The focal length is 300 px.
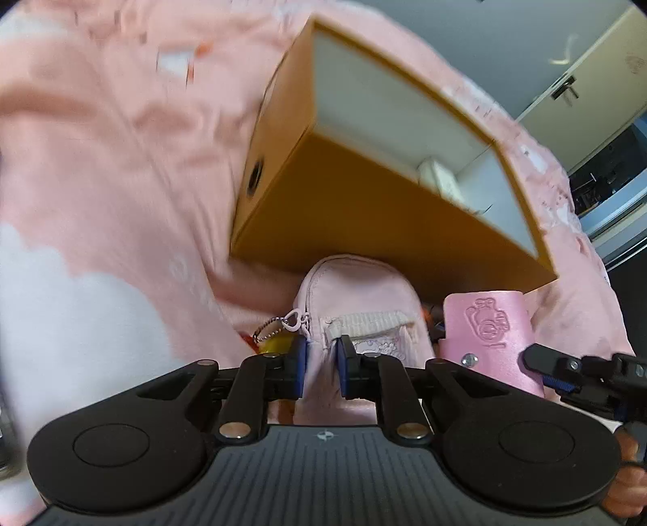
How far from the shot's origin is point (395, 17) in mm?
1313

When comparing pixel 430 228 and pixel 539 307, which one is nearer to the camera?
pixel 430 228

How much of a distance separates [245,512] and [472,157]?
0.446 metres

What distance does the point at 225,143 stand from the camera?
22.3cm

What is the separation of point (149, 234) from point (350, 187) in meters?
0.099

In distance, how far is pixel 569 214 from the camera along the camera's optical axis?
728mm

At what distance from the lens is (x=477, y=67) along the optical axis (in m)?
1.461

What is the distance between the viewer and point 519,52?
1.264 metres

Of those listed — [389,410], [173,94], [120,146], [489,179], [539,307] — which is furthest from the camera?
[489,179]

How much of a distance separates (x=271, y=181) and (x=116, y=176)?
0.274ft

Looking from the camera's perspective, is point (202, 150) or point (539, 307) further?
point (539, 307)

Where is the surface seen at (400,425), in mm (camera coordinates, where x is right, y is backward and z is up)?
(17, -61, -36)

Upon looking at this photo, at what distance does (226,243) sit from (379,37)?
0.486 m

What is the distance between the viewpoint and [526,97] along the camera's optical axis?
59.41 inches

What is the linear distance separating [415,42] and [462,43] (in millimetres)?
1425

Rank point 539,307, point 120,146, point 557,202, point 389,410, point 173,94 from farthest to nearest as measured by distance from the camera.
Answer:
1. point 557,202
2. point 539,307
3. point 173,94
4. point 120,146
5. point 389,410

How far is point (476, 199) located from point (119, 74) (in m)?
0.430

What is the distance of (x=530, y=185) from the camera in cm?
66.7

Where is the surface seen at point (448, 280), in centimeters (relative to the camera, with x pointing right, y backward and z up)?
(10.2, -23.4, -0.9)

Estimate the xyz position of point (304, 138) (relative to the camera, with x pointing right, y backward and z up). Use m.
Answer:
(-0.009, -0.119, 0.055)

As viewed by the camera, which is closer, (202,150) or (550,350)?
(550,350)

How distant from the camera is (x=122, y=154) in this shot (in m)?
0.130

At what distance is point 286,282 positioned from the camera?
210mm
